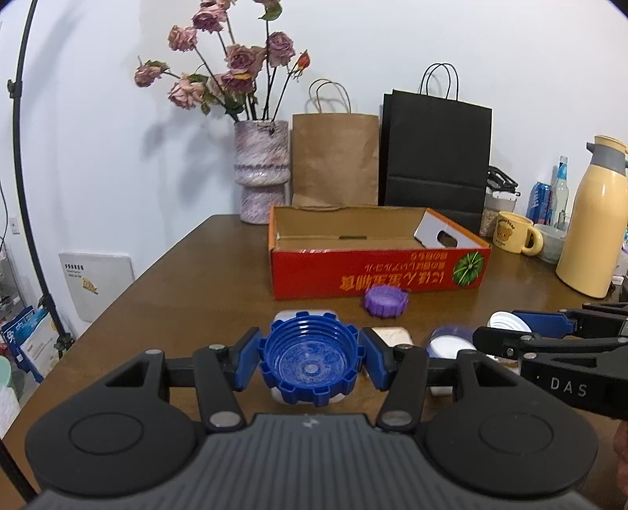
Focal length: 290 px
The distance of the table at column 196, row 275 from the blue cap at column 310, row 363 is about 35.2 cm.
When the table at column 196, row 275 and the blue cap at column 310, row 363 are compared by camera distance, the farther is the table.
Taking depth into account, the spot at column 497, row 205 and the spot at column 133, row 207 are 104.8 cm apart.
Comparing how far the spot at column 497, row 205 and the spot at column 359, row 387 are from the camera, the nearer is the spot at column 359, row 387.
In the depth comparison of the spot at column 119, row 50 and the spot at column 190, row 281, the closer one is the spot at column 190, row 281.
The depth of the spot at column 219, row 412 is 6.1 cm.
From the viewpoint of this photo, the spot at column 133, row 207 is 79.4 cm away.
The spot at column 453, row 71 is at a depth of 59.1 cm.
